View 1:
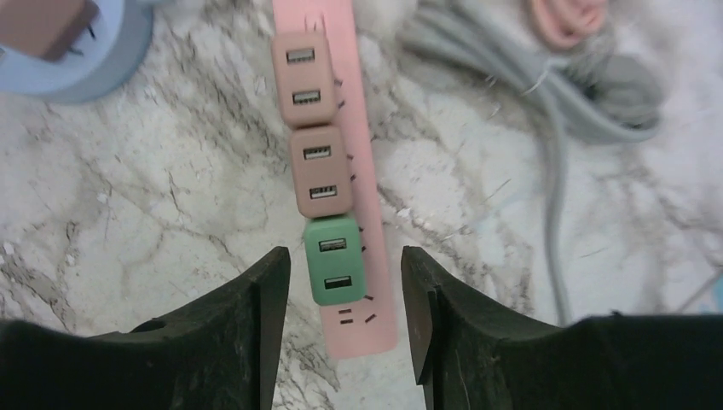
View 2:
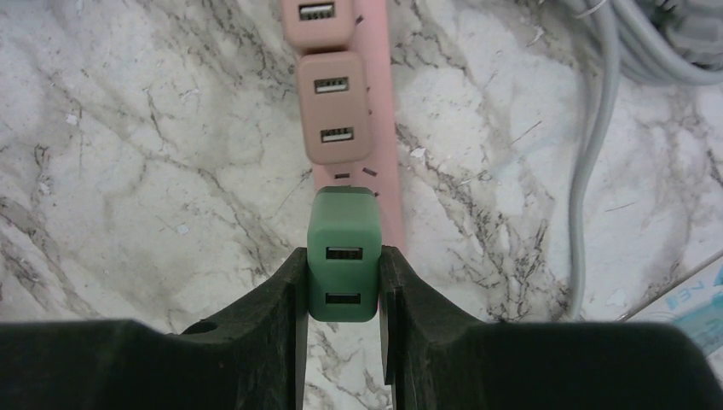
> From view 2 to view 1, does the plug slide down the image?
yes
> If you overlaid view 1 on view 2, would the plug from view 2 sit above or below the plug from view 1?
above
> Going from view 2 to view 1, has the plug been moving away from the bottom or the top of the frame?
the top
